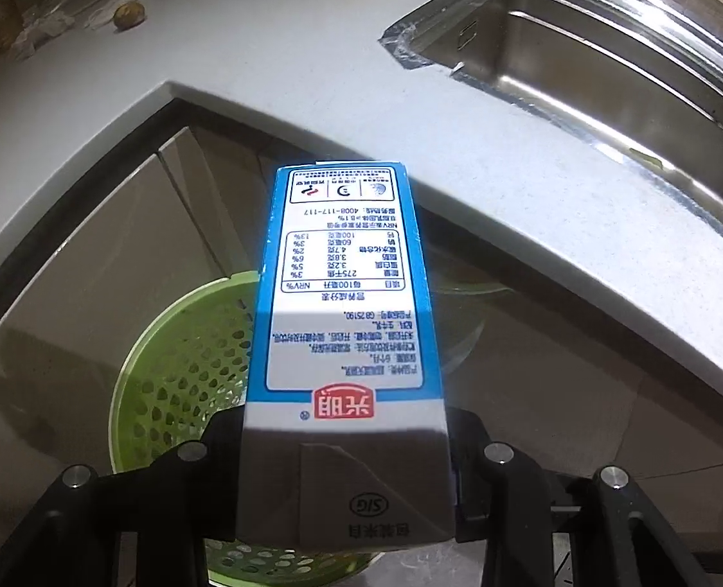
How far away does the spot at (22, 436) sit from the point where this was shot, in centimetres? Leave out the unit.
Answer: 25.3
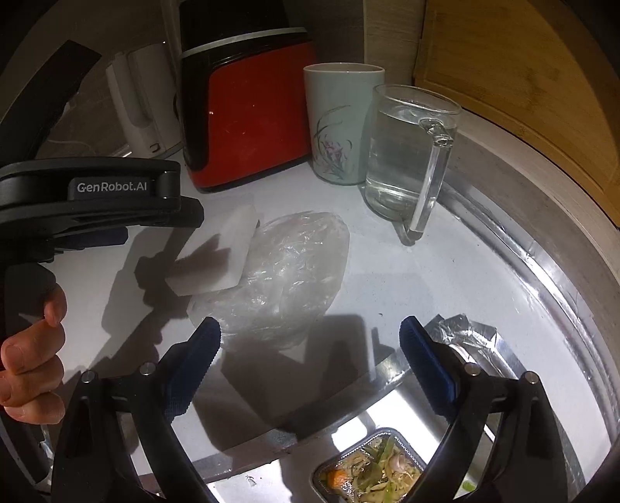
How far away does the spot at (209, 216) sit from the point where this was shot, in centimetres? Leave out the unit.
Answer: 26.3
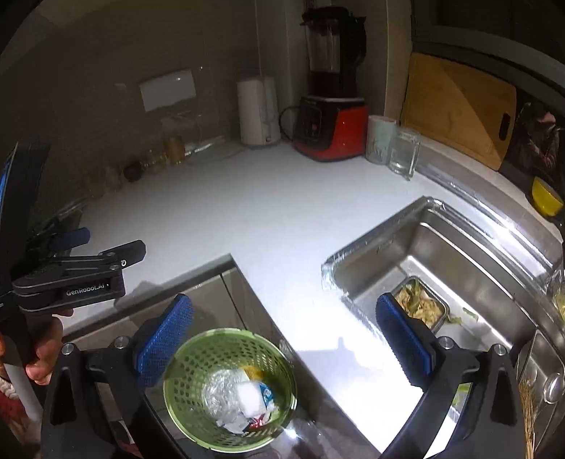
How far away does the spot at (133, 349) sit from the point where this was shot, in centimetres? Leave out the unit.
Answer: 6.6
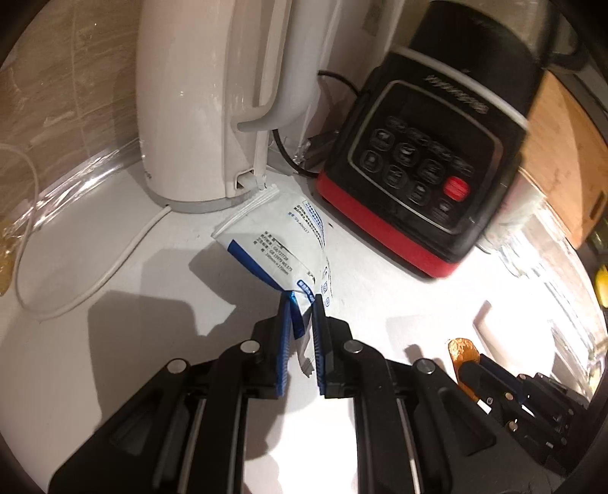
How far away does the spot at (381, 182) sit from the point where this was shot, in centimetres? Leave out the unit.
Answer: 19.7
